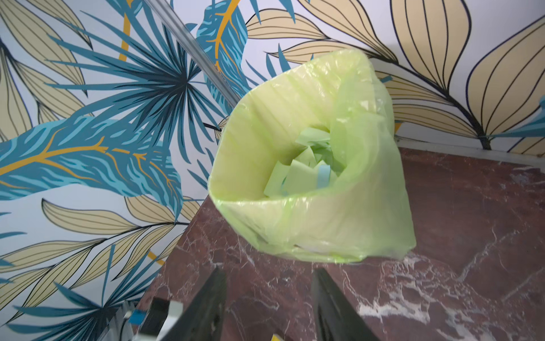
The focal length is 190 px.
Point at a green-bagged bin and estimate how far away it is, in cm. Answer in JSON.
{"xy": [347, 222], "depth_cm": 17.1}
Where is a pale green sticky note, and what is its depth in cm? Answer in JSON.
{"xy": [273, 191], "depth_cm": 34.3}
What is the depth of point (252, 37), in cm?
44.9
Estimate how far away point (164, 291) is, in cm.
55.9
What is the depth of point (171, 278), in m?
0.57
